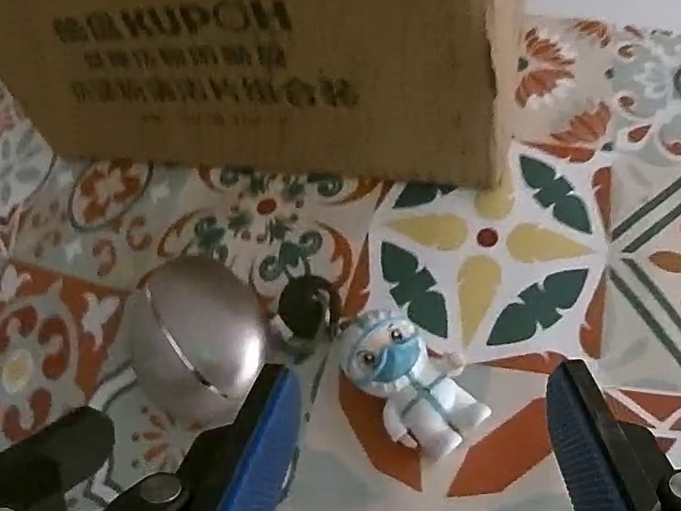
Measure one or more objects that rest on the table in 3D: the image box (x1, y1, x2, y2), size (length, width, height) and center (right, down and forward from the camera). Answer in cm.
1. small white blue figurine: [341, 310, 491, 461], [4.4, 2.9, 2.7], [2.2, 4.0, 17.4] cm

